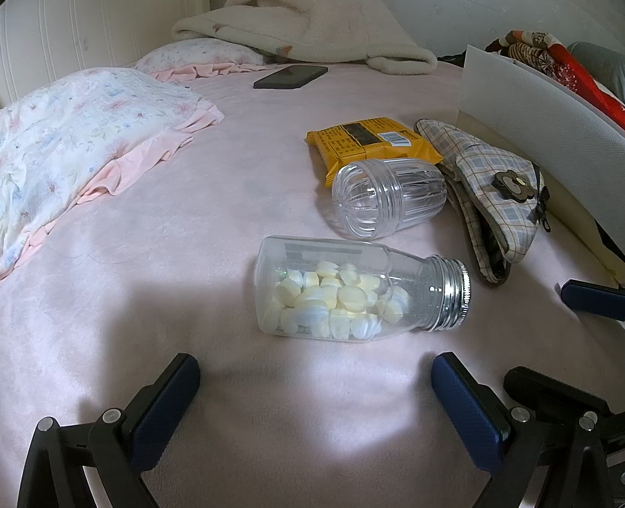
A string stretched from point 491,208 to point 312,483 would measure 140 mm.
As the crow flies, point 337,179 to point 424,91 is 372 mm.
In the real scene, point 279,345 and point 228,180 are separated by 133 mm, point to point.
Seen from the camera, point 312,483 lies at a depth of 70 mm.
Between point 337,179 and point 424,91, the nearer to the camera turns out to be point 337,179.
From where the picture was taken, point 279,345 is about 108 mm away.
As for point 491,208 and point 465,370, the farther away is point 491,208.
